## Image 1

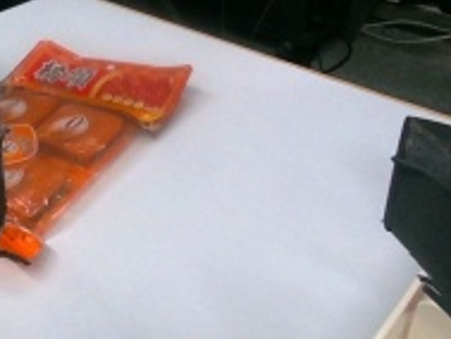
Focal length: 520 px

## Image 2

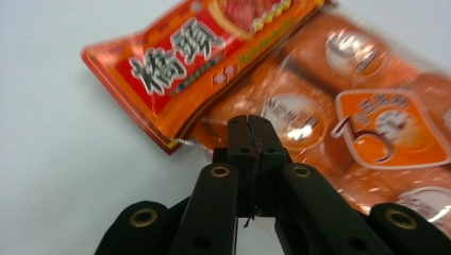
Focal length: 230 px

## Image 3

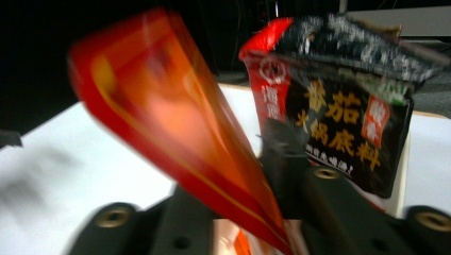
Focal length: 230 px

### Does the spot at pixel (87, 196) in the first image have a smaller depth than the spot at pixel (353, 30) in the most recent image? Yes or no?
No

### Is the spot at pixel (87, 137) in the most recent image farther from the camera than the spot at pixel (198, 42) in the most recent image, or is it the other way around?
spot at pixel (198, 42) in the most recent image

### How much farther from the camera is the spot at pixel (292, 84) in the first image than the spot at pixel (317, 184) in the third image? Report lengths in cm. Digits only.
44.7

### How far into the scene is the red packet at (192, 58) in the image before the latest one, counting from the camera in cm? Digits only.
16.1

